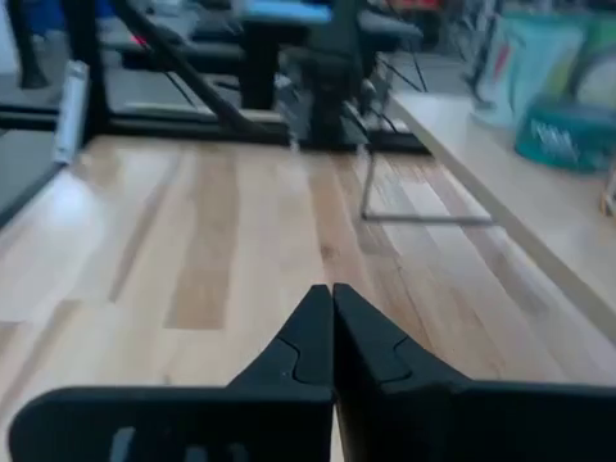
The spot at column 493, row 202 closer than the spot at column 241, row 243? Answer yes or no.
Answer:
Yes
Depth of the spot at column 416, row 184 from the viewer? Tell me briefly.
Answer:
Maybe 604mm.
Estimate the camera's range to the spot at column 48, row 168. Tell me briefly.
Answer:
Approximately 531mm.
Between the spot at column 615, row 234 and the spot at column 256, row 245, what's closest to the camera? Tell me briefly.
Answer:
Closer: the spot at column 615, row 234
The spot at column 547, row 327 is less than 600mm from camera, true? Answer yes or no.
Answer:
Yes
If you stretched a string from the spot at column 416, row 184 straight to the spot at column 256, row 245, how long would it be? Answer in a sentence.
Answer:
The distance is about 283mm.
